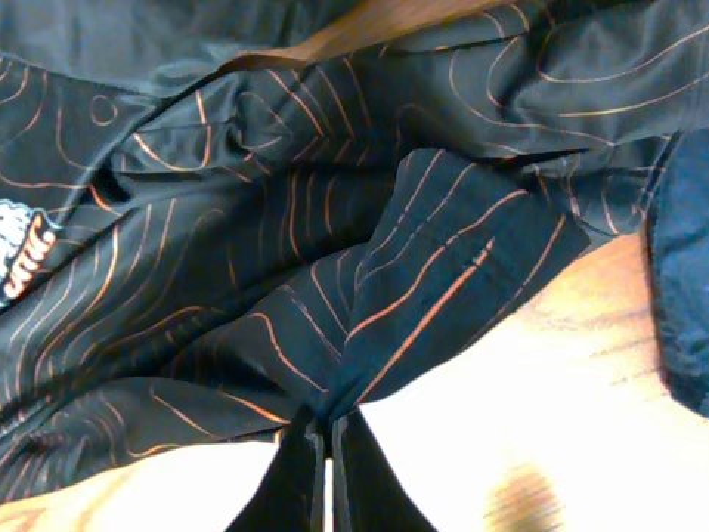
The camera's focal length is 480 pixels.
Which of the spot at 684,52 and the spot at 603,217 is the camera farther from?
the spot at 603,217
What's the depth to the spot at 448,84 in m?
0.230 m
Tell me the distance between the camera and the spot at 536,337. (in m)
0.266 m
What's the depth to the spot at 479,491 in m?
0.290 m
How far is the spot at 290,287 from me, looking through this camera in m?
0.240 m
